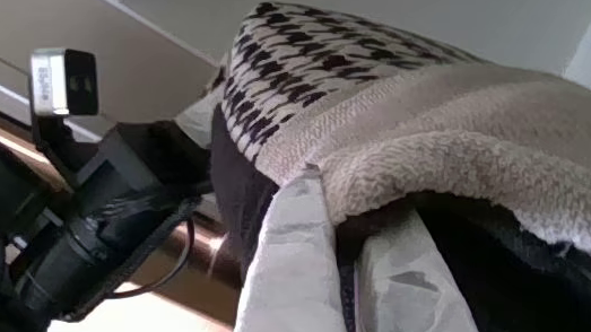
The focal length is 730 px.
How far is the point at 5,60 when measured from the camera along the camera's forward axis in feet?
2.01

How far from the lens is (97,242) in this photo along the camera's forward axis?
0.47 m

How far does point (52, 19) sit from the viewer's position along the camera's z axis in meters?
0.60

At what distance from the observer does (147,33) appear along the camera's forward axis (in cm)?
62.8

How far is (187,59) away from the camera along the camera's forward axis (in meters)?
0.64
